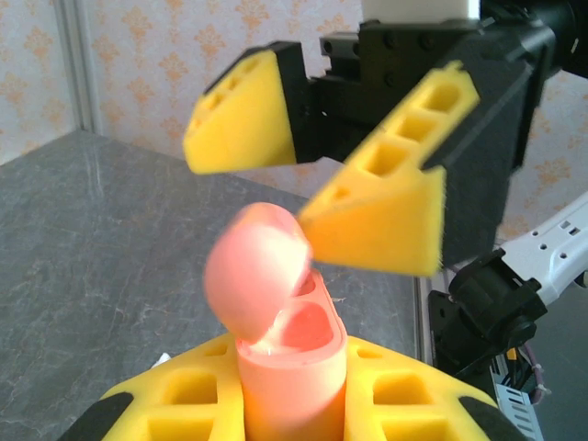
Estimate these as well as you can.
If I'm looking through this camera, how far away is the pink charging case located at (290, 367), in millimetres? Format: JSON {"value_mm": 59}
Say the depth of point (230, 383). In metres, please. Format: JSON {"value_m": 0.065}
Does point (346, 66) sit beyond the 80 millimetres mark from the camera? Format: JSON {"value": true}
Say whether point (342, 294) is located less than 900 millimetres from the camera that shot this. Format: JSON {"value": true}
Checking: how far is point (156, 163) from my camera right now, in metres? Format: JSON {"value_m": 0.697}
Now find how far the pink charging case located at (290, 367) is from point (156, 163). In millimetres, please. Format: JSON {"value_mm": 701}
